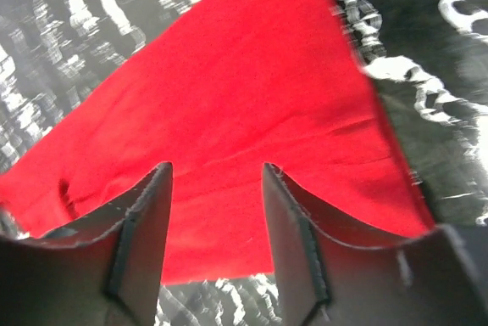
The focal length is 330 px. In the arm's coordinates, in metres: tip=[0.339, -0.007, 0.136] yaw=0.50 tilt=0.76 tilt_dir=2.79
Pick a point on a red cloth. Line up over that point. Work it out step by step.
Red cloth: at (253, 81)
Where the gripper would land: (305, 107)
Error right in the picture ≈ -0.043 m
Error up in the picture ≈ 0.015 m
Picture right, in the arm's axes = (cos(yaw), sin(yaw)) = (cos(0.50), sin(0.50)) = (0.878, 0.479)
Picture up, in the arm's axes = (-sin(yaw), cos(yaw)) = (-0.479, 0.878)
Move = error right × picture right + error up × picture up = -0.043 × (0.878, 0.479) + 0.015 × (-0.479, 0.878) = (-0.045, -0.007) m
New position = tip + move = (0.339, -0.007) + (-0.045, -0.007) = (0.294, -0.014) m
Distance to move = √((-0.045)² + (-0.007)²) = 0.046 m
Lined up already (within 0.02 m)? 0.046 ≥ 0.02, so no
